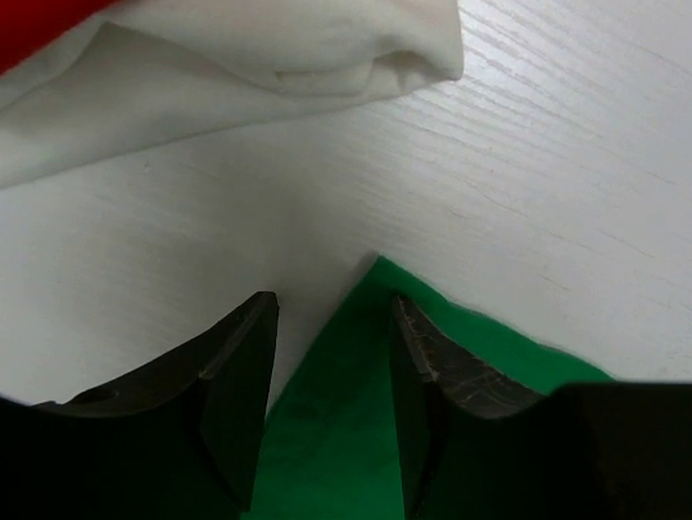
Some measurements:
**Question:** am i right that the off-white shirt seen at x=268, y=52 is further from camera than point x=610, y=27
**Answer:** No.

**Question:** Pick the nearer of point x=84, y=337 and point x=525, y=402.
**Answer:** Comparing how far point x=84, y=337 and point x=525, y=402 are from the camera, the nearer is point x=525, y=402.

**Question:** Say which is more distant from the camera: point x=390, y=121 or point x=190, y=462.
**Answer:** Comparing point x=190, y=462 and point x=390, y=121, the more distant object is point x=390, y=121.

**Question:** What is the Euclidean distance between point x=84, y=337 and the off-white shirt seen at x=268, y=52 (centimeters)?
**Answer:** A string stretched from point x=84, y=337 to the off-white shirt seen at x=268, y=52 would measure 10.8 cm.

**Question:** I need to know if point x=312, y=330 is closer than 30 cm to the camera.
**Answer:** Yes.

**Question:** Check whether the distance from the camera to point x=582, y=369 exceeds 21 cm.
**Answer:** No.

